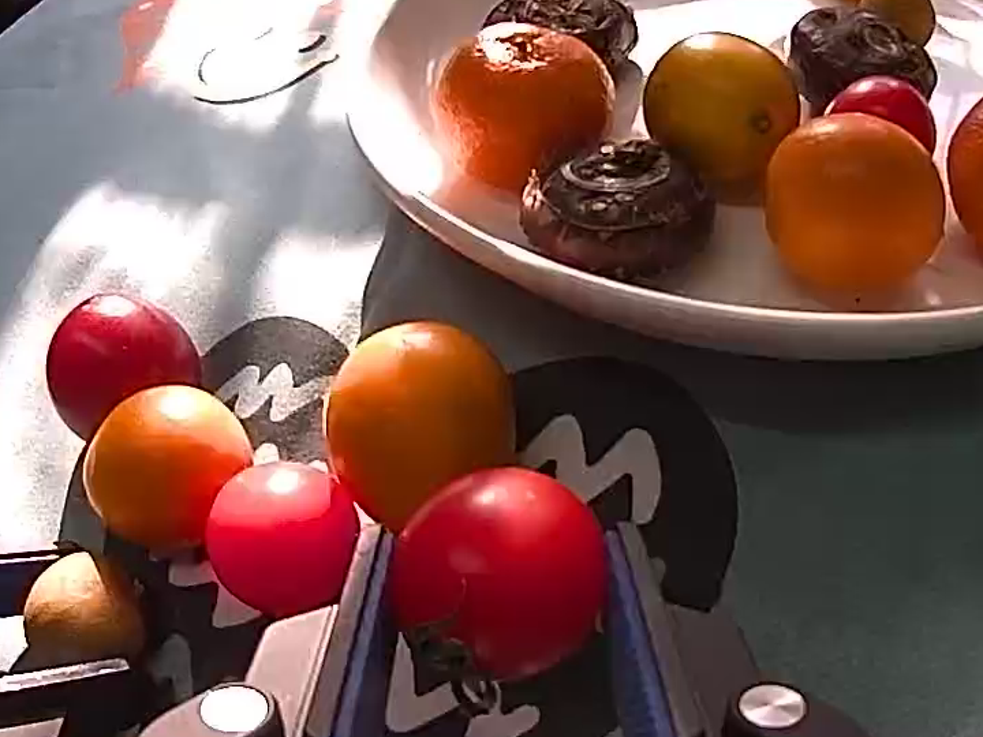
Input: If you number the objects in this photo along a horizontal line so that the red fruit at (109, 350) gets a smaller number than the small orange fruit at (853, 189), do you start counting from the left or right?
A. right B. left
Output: B
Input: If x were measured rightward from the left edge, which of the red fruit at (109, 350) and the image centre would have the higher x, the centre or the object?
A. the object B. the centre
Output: B
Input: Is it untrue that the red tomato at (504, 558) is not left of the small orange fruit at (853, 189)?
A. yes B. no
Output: A
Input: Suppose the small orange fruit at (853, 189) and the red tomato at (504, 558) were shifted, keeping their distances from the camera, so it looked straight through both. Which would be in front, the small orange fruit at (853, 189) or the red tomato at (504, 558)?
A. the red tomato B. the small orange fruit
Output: A
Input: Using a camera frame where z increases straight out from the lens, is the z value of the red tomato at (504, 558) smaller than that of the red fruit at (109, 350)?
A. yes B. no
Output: A
